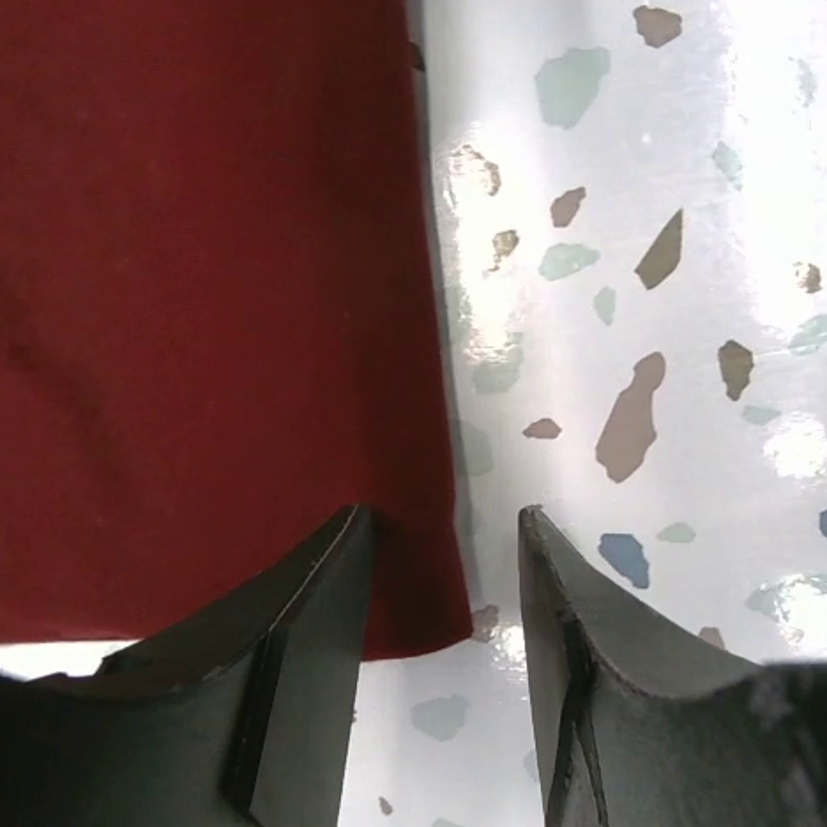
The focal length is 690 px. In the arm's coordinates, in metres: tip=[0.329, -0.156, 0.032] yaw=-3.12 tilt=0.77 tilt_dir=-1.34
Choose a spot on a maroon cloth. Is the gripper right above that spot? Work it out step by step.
Maroon cloth: at (174, 331)
Spot straight below the gripper: (465, 499)
Gap right in the picture ≈ -0.070 m
Gap up in the picture ≈ 0.042 m
Picture right, in the arm's axes = (cos(yaw), sin(yaw)) = (cos(-3.12), sin(-3.12)) = (-1.000, -0.022)
Picture up, in the arm's axes = (-sin(yaw), cos(yaw)) = (0.022, -1.000)
Move = gap right · picture right + gap up · picture up = -0.070 · (-1.000, -0.022) + 0.042 · (0.022, -1.000) = (0.071, -0.040) m
New position = tip + move = (0.329, -0.156) + (0.071, -0.040) = (0.400, -0.196) m
Distance to move = √(0.071² + (-0.040)²) = 0.081 m
Lined up (within 0.02 m)? 0.081 ≥ 0.02, so no
